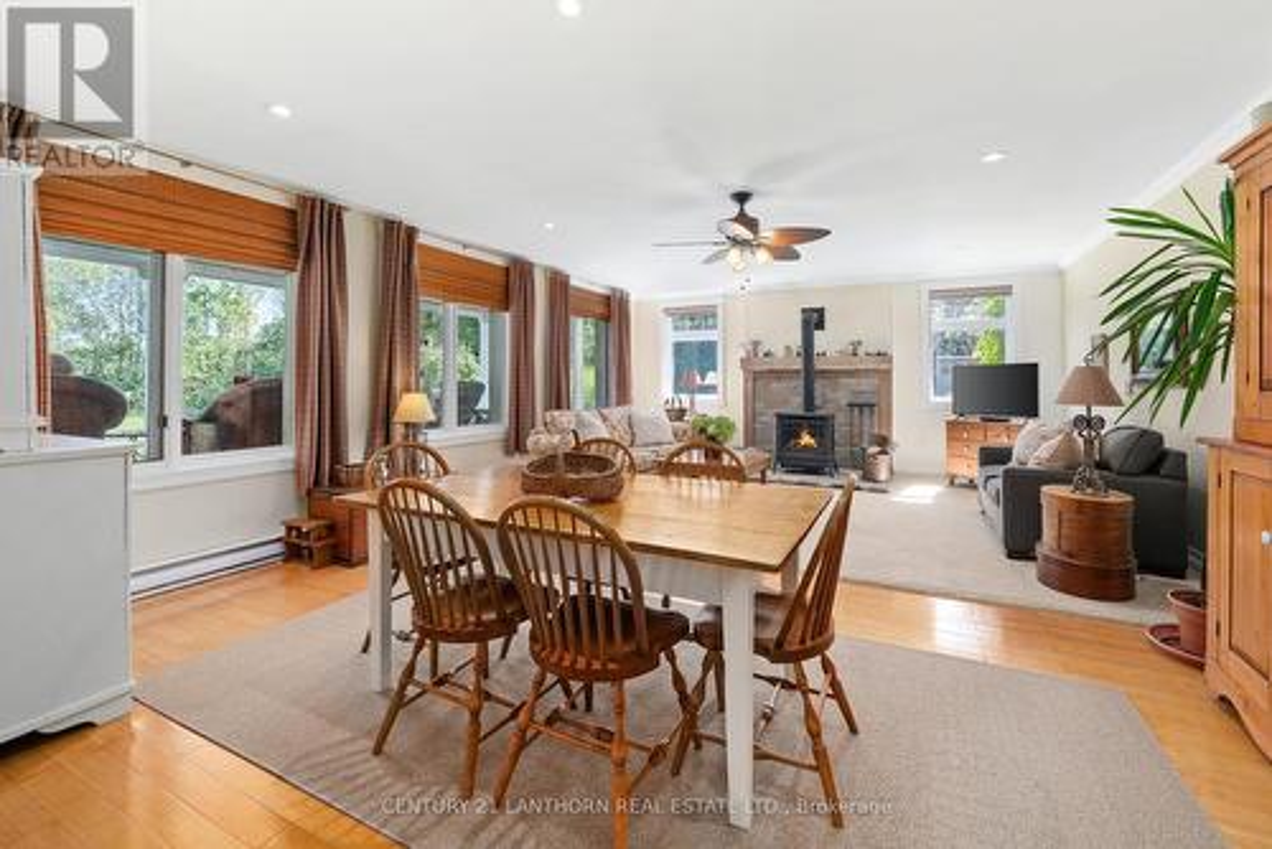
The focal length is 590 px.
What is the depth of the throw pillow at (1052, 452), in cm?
384.6
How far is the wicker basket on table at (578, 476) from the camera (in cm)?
218.6
